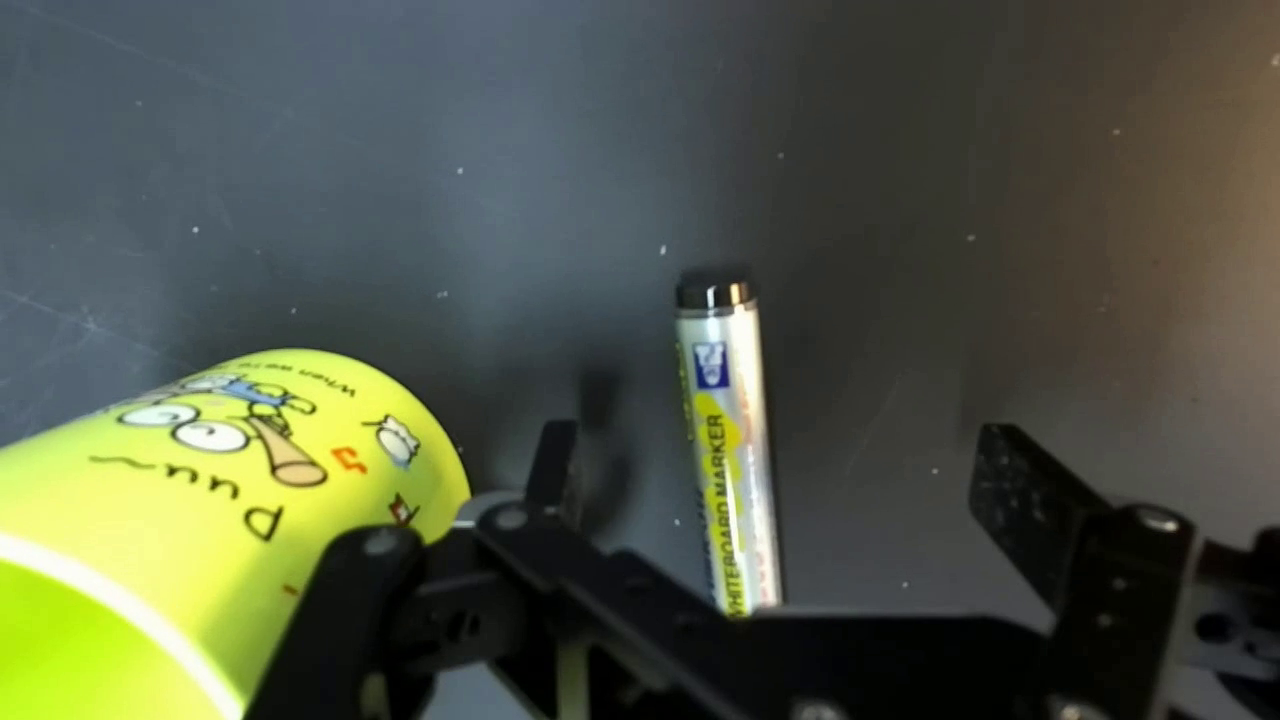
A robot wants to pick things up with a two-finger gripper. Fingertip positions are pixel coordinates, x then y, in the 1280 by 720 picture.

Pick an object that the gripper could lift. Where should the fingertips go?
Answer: [[644, 447], [812, 431]]

